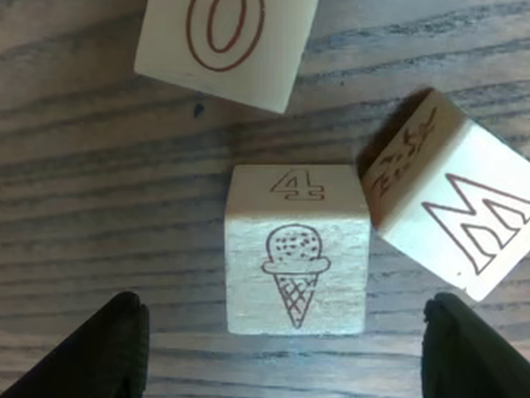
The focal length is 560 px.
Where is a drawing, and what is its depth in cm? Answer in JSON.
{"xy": [297, 263], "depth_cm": 11.6}
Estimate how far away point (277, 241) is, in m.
0.115
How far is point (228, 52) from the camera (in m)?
0.103
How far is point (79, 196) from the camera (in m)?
0.145
